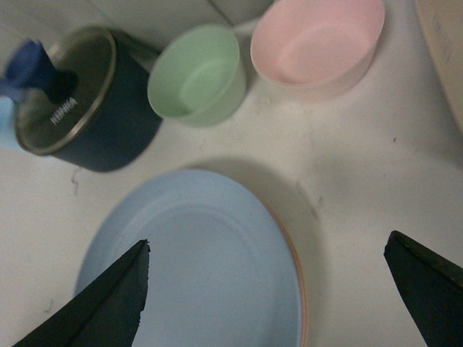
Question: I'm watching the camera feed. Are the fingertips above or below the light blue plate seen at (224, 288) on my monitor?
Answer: above

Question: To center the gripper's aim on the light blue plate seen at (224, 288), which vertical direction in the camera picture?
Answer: down

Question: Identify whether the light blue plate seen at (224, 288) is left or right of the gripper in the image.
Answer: left

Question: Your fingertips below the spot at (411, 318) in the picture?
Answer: no

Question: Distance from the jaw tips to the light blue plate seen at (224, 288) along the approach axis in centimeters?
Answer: around 9.4 centimeters

